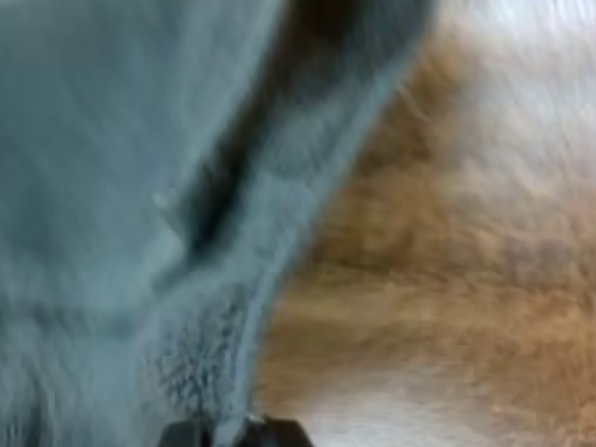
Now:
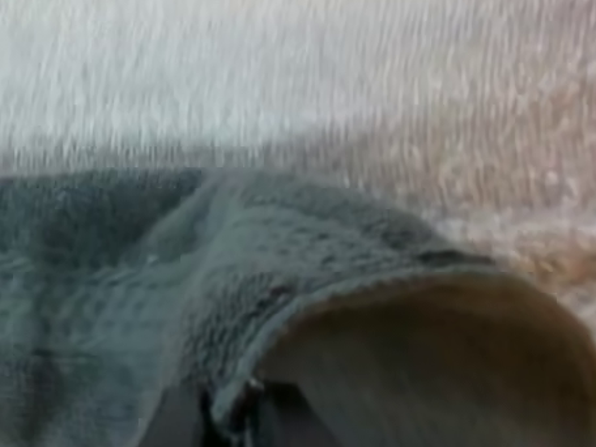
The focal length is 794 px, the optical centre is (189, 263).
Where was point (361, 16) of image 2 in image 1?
out of view
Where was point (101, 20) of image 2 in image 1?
out of view
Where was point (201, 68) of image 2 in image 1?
out of view
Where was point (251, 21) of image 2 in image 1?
out of view
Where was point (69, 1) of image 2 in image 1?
out of view
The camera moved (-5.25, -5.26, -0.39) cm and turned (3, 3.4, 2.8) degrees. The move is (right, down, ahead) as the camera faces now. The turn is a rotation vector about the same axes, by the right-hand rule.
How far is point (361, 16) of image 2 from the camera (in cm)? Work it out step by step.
Same point in image 1: out of view, so can't triangulate
Estimated depth ≈ 24.8 cm
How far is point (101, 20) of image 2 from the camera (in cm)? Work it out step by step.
Same point in image 1: out of view, so can't triangulate
Estimated depth ≈ 28.2 cm
